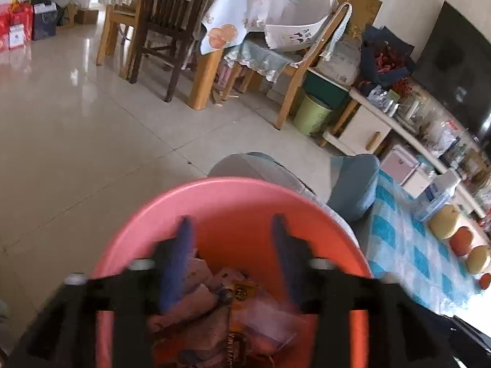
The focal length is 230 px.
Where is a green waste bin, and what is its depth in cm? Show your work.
Pixel: (312, 113)
Endpoints: (299, 108), (322, 124)
Size in pixels = sqrt((322 - 299)^2 + (124 - 108)^2) = 28 px
True size ≈ 18.8 cm
Depth = focal length * true size / size in pixels = 230 * 18.8 / 28 = 154.4 cm
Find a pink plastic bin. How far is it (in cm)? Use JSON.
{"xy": [231, 211], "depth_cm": 20.5}
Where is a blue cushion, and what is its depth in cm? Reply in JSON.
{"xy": [354, 176], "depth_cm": 42.2}
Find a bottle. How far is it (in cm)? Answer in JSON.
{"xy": [426, 208], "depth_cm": 34.5}
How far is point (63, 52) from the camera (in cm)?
144.1
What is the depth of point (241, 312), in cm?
21.8
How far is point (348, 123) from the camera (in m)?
1.293
